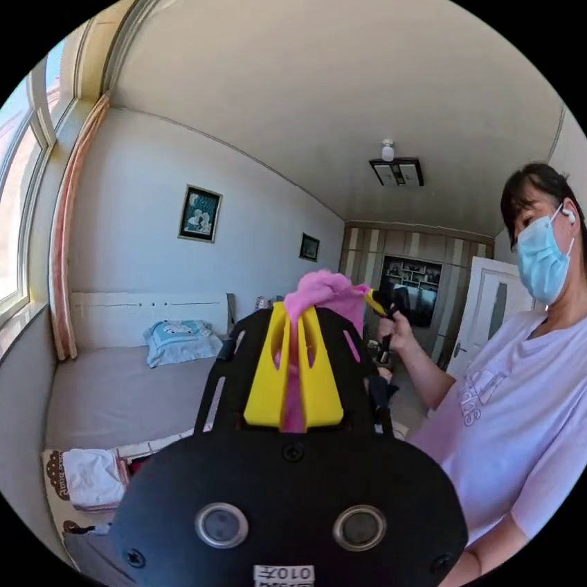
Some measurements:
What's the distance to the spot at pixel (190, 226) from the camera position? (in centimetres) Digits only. 221
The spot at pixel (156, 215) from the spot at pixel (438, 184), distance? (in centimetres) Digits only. 396
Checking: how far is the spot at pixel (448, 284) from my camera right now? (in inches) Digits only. 144
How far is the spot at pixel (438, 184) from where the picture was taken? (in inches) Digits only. 88
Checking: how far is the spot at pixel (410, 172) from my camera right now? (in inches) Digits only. 84
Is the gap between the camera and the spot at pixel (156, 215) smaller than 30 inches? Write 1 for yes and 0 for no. 0
